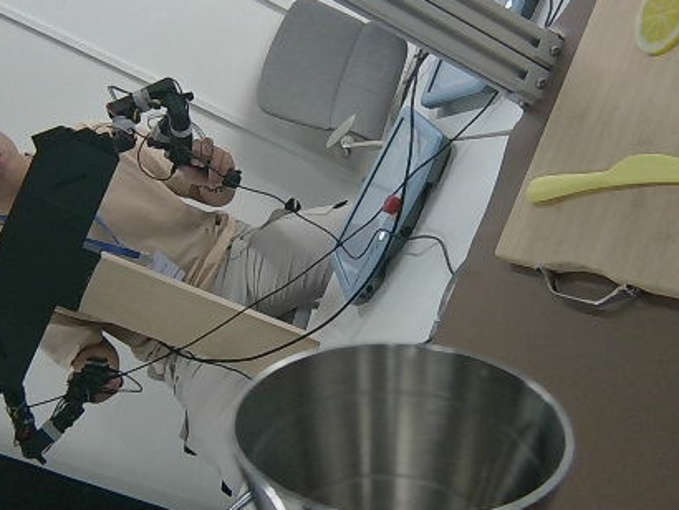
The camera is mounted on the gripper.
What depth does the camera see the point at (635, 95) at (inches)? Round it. 22 inches
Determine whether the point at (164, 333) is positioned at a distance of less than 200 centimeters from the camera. yep
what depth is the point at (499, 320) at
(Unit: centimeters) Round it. 63 centimeters
